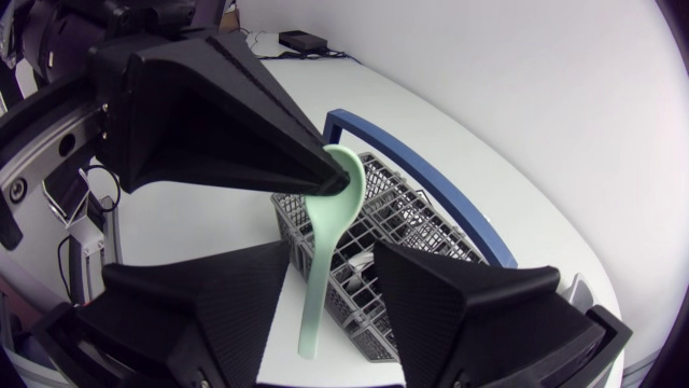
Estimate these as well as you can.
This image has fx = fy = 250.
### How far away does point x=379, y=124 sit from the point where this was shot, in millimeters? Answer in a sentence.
Looking through the camera, point x=379, y=124 is about 594 millimeters away.

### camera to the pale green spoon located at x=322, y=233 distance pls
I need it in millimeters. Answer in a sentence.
The pale green spoon located at x=322, y=233 appears at a camera distance of 104 millimeters.

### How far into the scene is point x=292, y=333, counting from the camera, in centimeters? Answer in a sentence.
In this image, the depth of point x=292, y=333 is roughly 26.5 centimeters.

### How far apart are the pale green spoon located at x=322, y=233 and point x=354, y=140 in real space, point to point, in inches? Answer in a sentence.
The 3D distance between the pale green spoon located at x=322, y=233 and point x=354, y=140 comes to 17.7 inches.

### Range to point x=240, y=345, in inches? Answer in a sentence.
From the lens, point x=240, y=345 is about 2.7 inches away.

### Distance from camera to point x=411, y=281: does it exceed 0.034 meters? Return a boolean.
true

